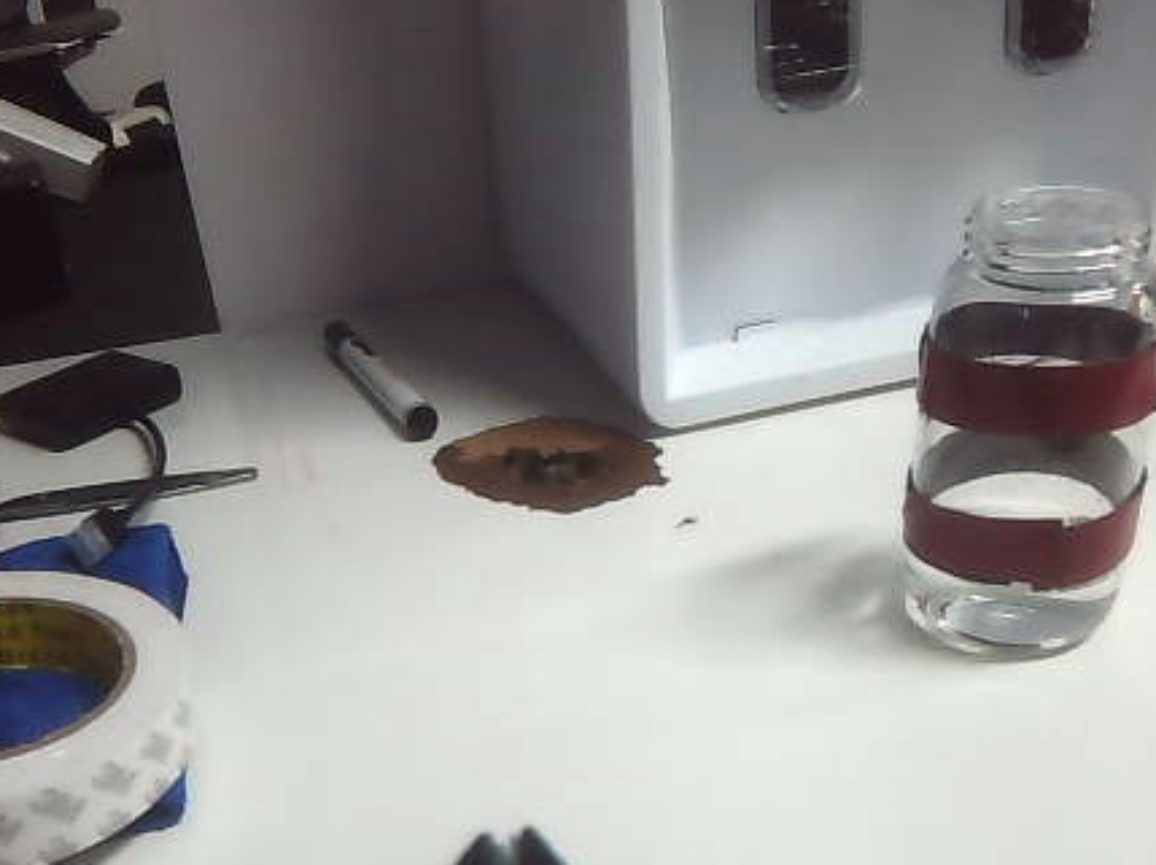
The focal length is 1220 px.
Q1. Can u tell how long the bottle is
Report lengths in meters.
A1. close to 0.138 m

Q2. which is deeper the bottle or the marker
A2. The marker, it's more distant.

